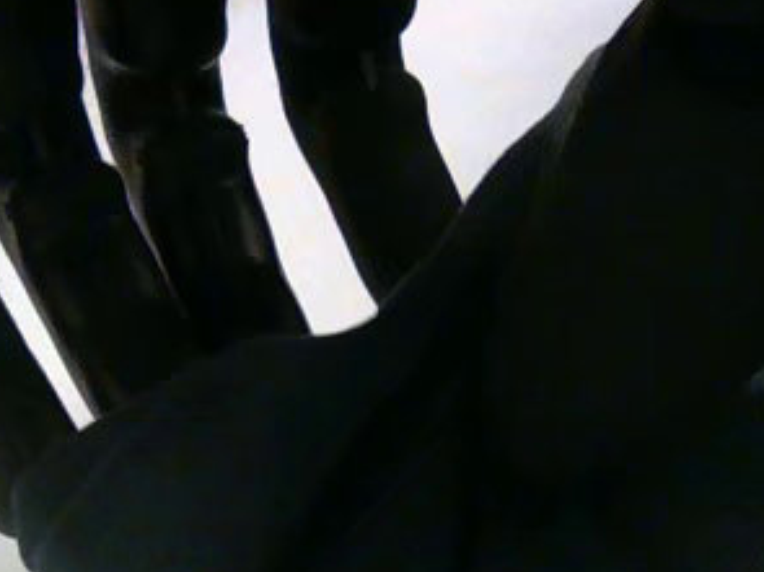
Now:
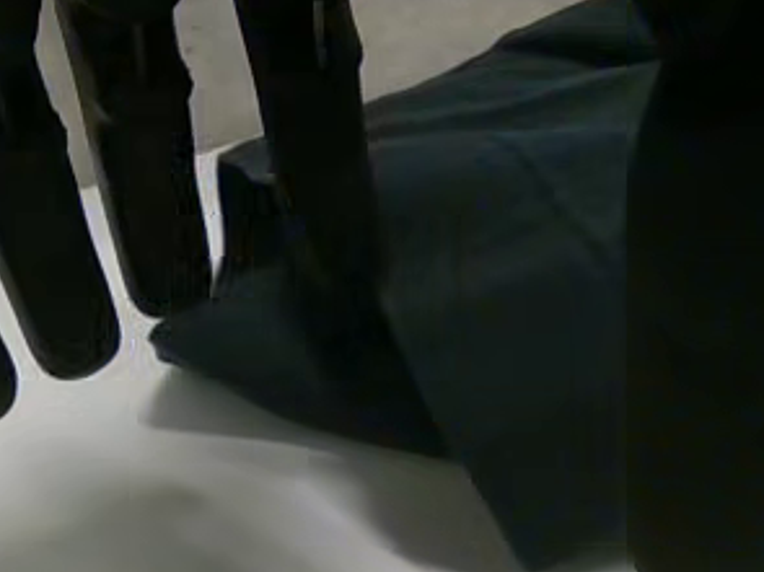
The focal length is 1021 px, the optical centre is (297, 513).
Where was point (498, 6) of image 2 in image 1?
out of view
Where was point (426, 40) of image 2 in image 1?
out of view
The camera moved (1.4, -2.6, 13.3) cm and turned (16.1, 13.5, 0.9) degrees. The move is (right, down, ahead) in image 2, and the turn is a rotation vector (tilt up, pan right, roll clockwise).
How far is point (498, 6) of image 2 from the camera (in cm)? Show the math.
Match in image 1: out of view, so can't triangulate
Estimated depth ≈ 69.8 cm
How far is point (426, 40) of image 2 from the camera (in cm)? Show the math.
Match in image 1: out of view, so can't triangulate
Estimated depth ≈ 67.3 cm
